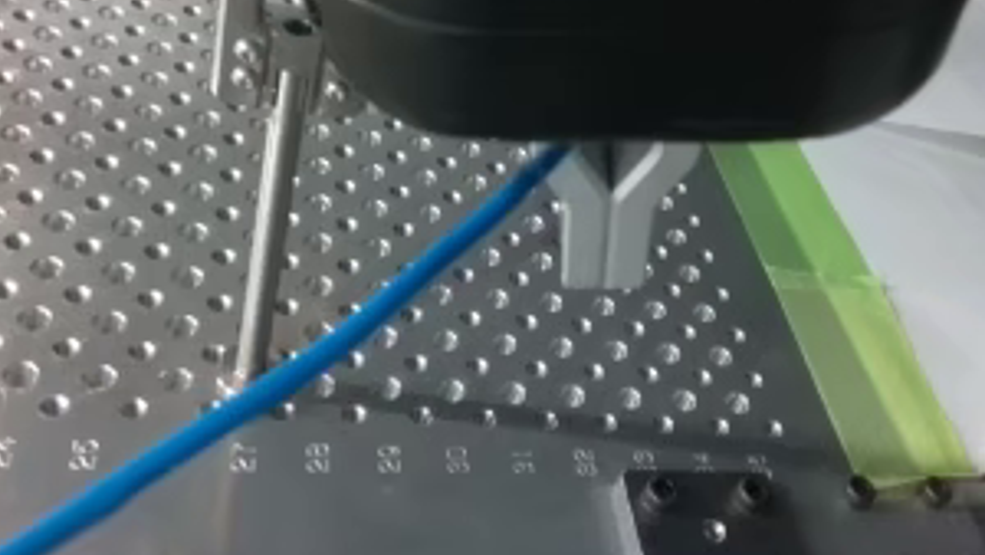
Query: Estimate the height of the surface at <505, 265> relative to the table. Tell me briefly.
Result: It's 0.0 centimeters up.
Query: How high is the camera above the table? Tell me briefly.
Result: It's 24.3 centimeters up.
